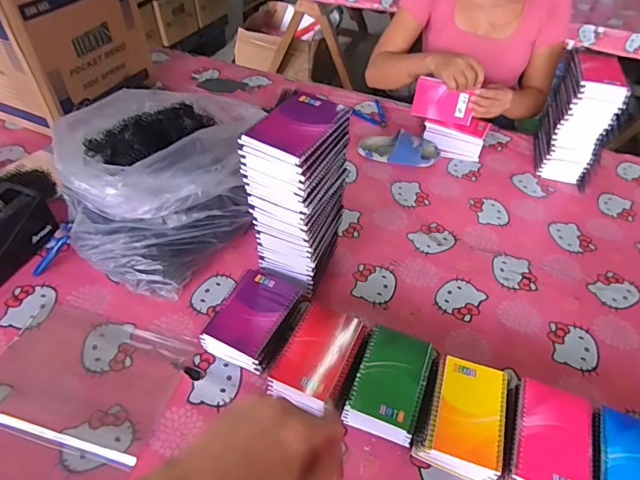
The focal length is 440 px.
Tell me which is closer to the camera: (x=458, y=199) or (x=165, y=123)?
(x=165, y=123)

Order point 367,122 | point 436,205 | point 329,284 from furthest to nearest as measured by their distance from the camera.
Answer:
1. point 367,122
2. point 436,205
3. point 329,284

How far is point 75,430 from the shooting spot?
57.7 cm

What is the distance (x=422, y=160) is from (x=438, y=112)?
0.130m

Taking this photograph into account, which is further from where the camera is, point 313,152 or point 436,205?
point 436,205

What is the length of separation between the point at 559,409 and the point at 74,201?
30.23 inches

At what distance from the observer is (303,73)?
2595mm

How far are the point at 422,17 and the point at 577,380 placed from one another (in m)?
0.942

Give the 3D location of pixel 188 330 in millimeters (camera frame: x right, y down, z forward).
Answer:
(-199, 138, 682)

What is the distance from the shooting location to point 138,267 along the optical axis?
2.293ft

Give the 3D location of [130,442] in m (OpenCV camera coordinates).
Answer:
(-0.239, 0.256, 0.572)

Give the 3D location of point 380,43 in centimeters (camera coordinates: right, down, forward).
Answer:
(16.1, -51.2, 115.1)

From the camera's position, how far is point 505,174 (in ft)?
3.259

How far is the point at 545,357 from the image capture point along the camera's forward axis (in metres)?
0.667

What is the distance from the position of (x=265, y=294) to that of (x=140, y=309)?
19.5cm

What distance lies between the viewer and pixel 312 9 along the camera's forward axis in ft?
7.100

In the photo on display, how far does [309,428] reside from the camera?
1.023ft

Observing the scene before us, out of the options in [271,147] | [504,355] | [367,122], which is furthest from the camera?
[367,122]

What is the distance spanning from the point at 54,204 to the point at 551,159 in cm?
101.8

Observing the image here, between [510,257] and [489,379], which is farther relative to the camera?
[510,257]

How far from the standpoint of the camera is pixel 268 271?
0.715m

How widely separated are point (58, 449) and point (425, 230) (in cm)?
66.6

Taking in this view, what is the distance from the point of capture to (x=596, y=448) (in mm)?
526
